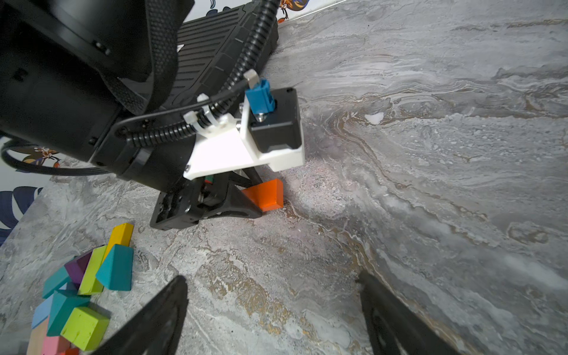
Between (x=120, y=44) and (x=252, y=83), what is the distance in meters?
0.084

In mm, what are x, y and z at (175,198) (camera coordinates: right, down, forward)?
(-95, 22, 190)

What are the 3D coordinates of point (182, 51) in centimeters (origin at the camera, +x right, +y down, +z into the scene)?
(-19.2, -23.5, 41.1)

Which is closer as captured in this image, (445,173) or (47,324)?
(445,173)

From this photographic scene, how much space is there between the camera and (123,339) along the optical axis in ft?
0.199

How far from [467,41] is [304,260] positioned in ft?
1.077

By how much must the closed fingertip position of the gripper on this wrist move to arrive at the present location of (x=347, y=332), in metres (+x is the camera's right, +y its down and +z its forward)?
(0.060, 0.073, 0.070)

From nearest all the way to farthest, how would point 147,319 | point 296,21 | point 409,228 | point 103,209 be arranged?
point 147,319 < point 409,228 < point 103,209 < point 296,21

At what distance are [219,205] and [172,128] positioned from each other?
7.7 cm

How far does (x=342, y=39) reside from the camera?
356 mm

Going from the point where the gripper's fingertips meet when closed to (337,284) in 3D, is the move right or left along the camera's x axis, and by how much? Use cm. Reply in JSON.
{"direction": "right", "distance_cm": 5.7}

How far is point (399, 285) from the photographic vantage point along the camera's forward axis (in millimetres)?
167

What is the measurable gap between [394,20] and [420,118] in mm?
208

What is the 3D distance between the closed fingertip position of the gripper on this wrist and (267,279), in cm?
12.5

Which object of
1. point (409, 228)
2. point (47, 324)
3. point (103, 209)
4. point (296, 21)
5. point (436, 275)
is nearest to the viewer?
point (436, 275)

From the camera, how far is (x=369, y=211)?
20.2cm

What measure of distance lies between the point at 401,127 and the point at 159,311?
0.265m

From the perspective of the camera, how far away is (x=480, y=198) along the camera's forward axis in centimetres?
17.3

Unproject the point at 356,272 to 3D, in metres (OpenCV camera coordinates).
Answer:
(0.075, 0.085, 0.183)

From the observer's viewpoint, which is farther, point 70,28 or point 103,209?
point 103,209

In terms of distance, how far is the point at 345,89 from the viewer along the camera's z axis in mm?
293

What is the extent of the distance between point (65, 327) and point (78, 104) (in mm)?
298

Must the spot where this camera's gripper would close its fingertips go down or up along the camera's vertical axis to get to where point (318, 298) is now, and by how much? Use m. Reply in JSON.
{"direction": "down", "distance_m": 0.057}

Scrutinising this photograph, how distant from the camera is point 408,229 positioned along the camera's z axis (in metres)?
0.182

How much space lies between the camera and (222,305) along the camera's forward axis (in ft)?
0.696

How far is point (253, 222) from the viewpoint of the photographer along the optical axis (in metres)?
0.247
